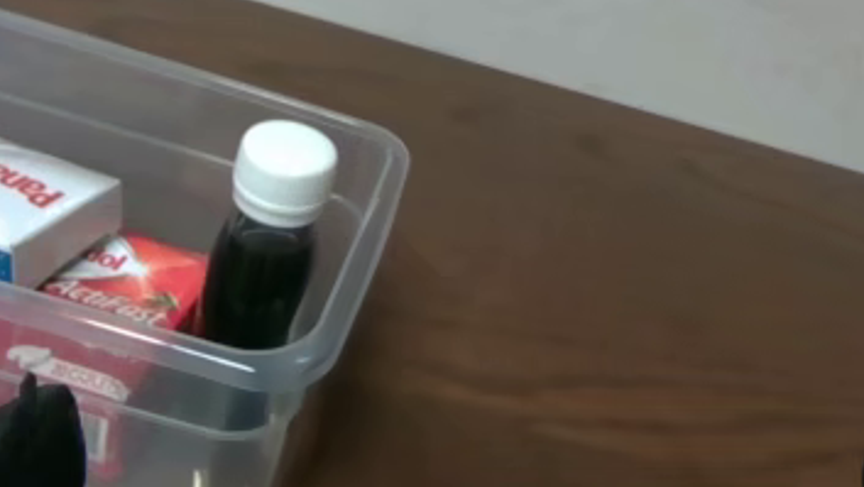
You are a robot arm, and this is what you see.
**Question:** If the jaws kept going straight ahead, would they pass within 48 mm of the white cap? Format: JSON
**Answer:** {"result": false}

**Question:** Please estimate the fingertips' distance from the container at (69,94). I need it in mm. Format: JSON
**Answer:** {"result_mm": 261}

**Question:** To get my fingers lined up with the red carton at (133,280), which way and how far do I move sideways, in mm? Format: JSON Use signs: + is right.
**Answer:** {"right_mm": -120}

**Question:** would 230 mm of forward travel leave the gripper short of the red carton
Format: JSON
**Answer:** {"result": false}

**Question:** how far forward along the tool axis is the white cap relative to the finger tips
I need it in mm. Format: JSON
**Answer:** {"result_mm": 142}

